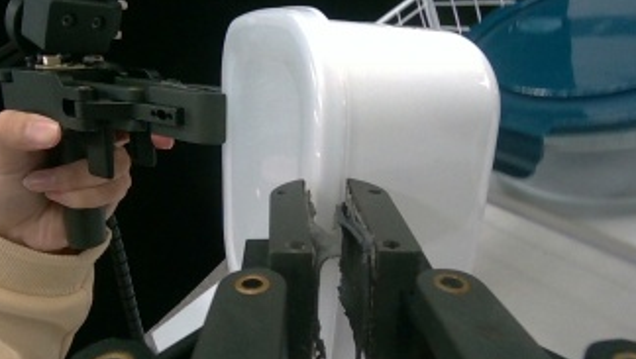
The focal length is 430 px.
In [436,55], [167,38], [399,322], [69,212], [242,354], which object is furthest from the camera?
[167,38]

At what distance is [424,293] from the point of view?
0.070m

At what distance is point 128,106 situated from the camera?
0.200 metres

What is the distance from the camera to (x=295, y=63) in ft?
0.452

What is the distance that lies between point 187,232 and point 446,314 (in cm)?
122.7

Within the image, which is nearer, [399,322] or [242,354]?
[242,354]

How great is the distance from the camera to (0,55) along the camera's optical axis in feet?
2.836

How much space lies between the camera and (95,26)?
250 mm

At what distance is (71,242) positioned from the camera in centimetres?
27.6

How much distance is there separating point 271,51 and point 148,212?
107.8 centimetres

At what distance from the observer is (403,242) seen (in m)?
0.081

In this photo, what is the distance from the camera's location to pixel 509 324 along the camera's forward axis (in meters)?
0.063

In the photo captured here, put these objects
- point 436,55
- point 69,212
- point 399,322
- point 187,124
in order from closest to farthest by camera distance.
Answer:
point 399,322
point 436,55
point 187,124
point 69,212

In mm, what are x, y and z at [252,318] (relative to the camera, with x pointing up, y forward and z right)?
(-20, 61, -10)

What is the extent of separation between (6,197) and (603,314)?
451mm

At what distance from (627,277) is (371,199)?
1.261 ft

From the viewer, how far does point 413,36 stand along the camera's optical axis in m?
0.166

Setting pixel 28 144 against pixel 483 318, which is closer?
pixel 483 318

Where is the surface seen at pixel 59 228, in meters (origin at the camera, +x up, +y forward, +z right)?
(-0.033, 0.273, -0.173)

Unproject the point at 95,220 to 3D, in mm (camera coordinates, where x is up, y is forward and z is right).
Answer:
(-27, 268, -145)

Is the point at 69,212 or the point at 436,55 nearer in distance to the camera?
the point at 436,55

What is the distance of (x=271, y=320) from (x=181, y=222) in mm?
1200

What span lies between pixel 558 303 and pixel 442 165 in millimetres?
303
